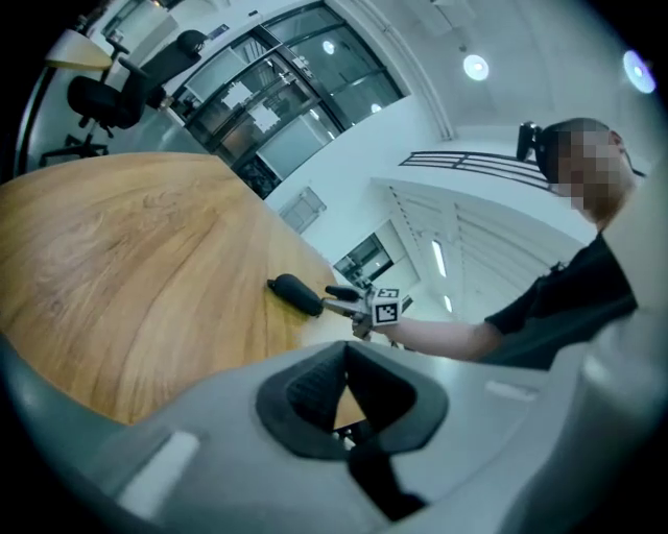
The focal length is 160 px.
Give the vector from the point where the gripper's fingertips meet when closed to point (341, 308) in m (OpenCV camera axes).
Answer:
(-0.009, 0.053, 0.266)

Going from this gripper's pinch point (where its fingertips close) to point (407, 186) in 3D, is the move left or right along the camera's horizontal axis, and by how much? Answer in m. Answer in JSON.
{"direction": "right", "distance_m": 1.041}

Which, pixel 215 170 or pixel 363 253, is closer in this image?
pixel 215 170

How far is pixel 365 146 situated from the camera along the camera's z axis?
9.000ft

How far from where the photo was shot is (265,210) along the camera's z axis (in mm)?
751

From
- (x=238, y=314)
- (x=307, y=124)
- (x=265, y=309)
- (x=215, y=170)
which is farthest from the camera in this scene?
(x=307, y=124)

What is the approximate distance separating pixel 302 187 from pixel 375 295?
3083 millimetres

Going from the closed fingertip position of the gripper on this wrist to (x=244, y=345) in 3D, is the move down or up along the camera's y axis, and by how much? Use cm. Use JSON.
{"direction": "down", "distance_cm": 7.2}

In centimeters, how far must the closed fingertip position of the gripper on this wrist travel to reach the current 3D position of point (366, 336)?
29.1

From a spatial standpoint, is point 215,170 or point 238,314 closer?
point 238,314

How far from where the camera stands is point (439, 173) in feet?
5.899

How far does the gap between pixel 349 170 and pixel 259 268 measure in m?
3.213

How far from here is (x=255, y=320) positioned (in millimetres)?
259

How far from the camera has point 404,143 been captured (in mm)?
2847

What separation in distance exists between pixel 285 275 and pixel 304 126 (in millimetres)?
3612

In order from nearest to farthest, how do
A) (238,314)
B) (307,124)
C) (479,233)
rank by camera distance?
(238,314) → (479,233) → (307,124)

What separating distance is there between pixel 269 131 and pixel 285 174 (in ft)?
3.052

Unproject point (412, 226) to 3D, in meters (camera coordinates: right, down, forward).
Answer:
(1.724, -0.929, 3.615)

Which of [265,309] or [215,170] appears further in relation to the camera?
[215,170]

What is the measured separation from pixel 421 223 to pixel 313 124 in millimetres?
3085

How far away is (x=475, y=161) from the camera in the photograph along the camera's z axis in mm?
1670

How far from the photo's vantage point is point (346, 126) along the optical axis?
2675 mm

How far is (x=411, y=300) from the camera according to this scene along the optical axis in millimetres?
5593

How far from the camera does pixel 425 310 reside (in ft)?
17.331

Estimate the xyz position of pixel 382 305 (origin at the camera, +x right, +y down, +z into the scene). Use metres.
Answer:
(0.092, 0.093, 0.350)

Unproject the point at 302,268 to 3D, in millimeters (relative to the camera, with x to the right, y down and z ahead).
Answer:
(-165, 16, 635)

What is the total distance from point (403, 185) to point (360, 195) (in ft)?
3.573
